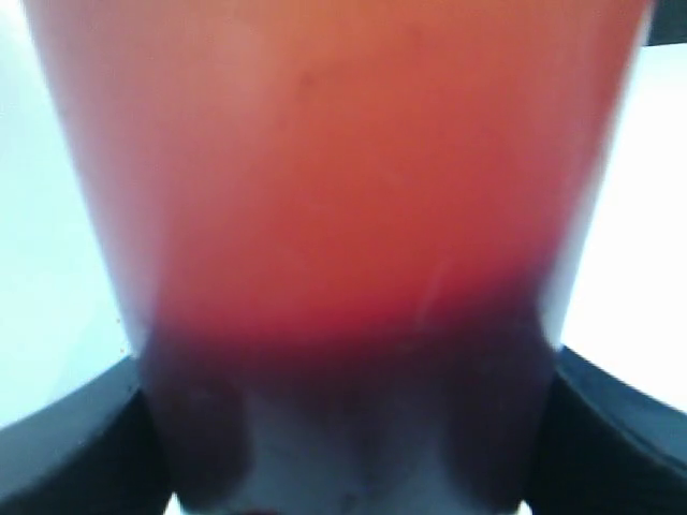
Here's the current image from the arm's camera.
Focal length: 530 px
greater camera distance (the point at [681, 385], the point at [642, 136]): The point at [642, 136].
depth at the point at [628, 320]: 43.2 cm.
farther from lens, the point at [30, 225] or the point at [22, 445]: The point at [30, 225].
